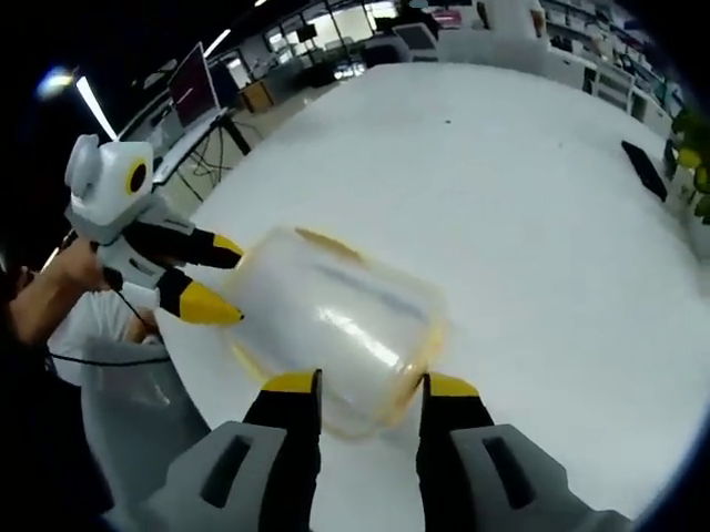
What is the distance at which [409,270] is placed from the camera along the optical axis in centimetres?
22.1

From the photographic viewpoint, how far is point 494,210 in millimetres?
226

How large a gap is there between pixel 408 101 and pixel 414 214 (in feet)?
1.187

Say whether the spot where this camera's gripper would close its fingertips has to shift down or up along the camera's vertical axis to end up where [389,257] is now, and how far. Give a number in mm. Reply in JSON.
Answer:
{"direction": "up", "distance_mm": 67}

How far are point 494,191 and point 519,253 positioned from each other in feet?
0.292

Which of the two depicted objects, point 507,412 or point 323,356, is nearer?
point 507,412

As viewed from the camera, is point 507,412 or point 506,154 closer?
point 507,412

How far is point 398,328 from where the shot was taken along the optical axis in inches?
7.79

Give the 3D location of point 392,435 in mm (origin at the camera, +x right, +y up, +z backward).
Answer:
(22, -132, -153)

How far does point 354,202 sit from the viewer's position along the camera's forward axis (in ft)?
0.952

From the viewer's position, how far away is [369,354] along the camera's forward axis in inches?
7.83

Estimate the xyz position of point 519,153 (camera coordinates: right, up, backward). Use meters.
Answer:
(0.227, 0.170, -0.258)

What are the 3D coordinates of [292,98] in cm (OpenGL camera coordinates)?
(-141.3, 335.3, -352.6)

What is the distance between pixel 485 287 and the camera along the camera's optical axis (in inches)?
7.51

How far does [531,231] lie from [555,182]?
108 mm

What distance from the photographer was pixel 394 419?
16.0 centimetres

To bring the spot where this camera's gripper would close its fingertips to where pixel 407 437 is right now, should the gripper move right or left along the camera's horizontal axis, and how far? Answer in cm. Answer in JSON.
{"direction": "right", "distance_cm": 2.3}

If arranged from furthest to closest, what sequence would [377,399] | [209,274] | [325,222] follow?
[209,274]
[325,222]
[377,399]

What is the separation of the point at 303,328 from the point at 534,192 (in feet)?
1.015

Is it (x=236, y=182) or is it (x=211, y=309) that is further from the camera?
(x=236, y=182)

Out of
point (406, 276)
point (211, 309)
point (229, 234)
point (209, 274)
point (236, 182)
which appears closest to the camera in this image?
point (211, 309)

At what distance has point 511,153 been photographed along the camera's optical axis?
26.1cm

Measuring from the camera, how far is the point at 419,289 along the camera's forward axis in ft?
0.685

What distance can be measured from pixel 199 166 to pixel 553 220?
1.264 meters

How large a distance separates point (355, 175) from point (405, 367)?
26.0 cm

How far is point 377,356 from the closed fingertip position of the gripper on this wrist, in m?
0.071

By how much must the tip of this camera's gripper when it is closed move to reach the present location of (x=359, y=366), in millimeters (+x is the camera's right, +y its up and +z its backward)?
(-16, -30, -68)
